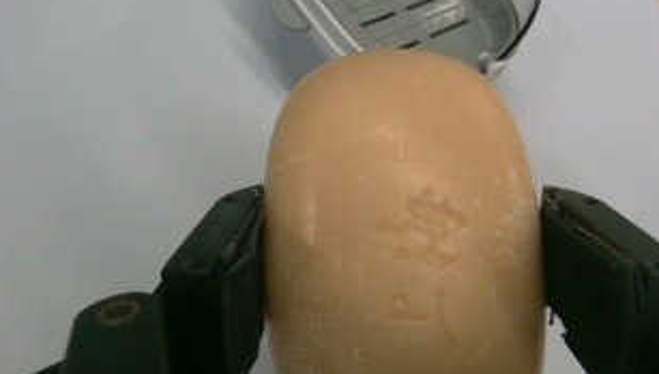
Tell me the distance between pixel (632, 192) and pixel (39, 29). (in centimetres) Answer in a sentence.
The vector from pixel (632, 192) to pixel (39, 29) has a length of 28.5 cm.
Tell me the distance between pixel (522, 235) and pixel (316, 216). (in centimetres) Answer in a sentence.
The vector from pixel (522, 235) to pixel (316, 216) has a length of 3.8 cm.
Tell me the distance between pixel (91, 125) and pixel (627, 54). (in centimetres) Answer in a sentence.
The vector from pixel (91, 125) to pixel (627, 54) has a length of 26.1 cm.
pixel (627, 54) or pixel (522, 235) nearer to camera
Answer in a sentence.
Between pixel (627, 54) and pixel (522, 235), the one more in the foreground is pixel (522, 235).
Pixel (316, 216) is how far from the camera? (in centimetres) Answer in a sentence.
The distance from the camera to pixel (316, 216) is 8.2 cm.
